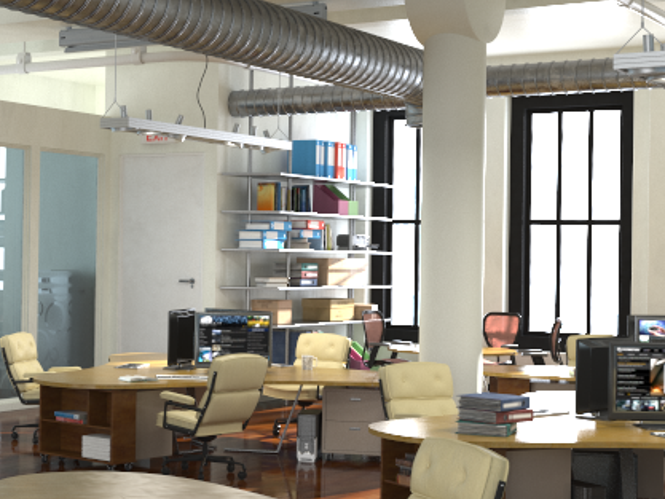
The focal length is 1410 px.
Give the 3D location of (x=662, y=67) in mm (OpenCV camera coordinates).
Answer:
(1769, -1003, 8310)

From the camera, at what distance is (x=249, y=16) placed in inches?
423

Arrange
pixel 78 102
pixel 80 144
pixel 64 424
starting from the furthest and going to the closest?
1. pixel 78 102
2. pixel 80 144
3. pixel 64 424

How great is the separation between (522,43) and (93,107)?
714 cm

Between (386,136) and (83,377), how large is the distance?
8.98m

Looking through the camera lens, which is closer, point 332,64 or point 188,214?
point 332,64

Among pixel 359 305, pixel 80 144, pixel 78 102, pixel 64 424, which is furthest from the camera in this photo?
pixel 78 102

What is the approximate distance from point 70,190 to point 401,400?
7.11m

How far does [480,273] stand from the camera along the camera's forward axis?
12.5 m

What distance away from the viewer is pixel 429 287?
12.4 meters

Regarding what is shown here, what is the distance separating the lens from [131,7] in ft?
30.7

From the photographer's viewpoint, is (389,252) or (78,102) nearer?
(389,252)

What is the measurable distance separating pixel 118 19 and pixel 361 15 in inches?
247

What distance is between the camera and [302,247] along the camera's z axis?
693 inches

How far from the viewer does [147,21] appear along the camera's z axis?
9614 mm

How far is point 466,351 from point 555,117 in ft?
44.7

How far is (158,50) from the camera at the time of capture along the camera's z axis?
56.1 ft

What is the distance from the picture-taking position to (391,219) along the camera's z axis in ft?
64.0

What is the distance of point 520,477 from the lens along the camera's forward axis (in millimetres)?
9084

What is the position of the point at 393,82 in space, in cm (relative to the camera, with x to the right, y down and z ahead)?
(52, -153, 1325)

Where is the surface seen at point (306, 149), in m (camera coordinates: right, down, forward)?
(-0.34, -1.25, 17.94)

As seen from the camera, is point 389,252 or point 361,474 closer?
point 361,474

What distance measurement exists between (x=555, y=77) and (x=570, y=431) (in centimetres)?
592
